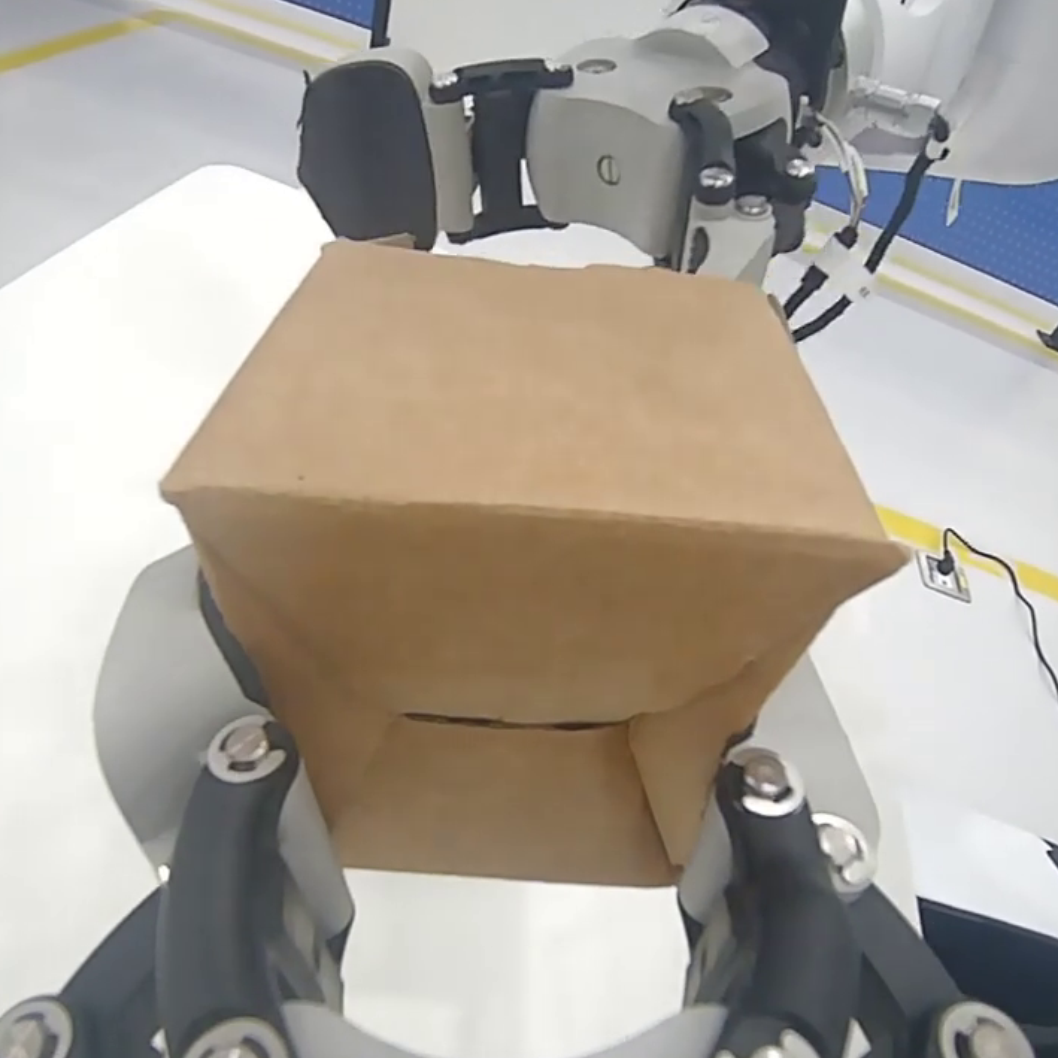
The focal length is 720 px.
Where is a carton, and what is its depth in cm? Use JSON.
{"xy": [506, 430], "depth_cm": 8.2}
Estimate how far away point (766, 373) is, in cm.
9.7
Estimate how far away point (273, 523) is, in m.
0.076
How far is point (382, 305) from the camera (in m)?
0.101
